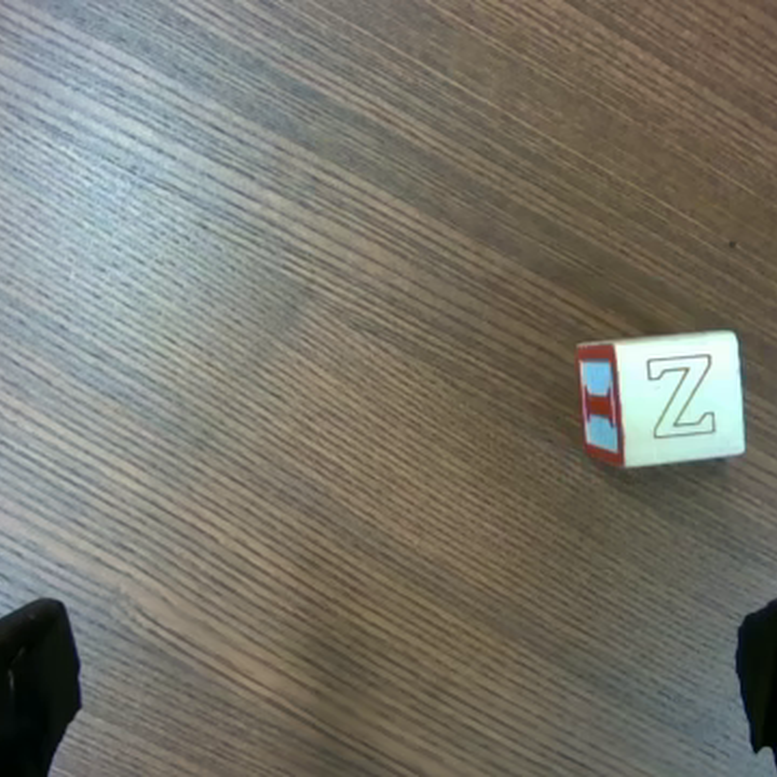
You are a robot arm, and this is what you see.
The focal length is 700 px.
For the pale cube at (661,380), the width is 4 centimetres.
